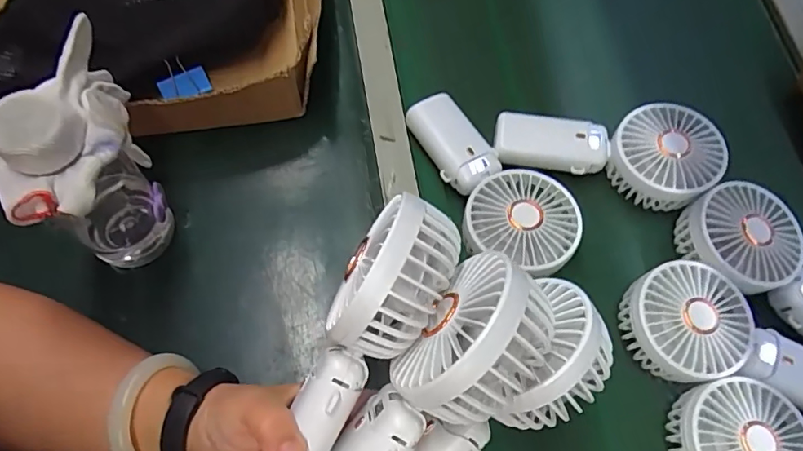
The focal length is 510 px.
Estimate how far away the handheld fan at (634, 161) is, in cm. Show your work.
Endpoints: (498, 156), (729, 156)
True size ≈ 19.9 cm
Size in the image = 729 - 498 = 231 px
Depth = focal length · true size / size in the image = 510 · 19.9 / 231 = 43.9 cm
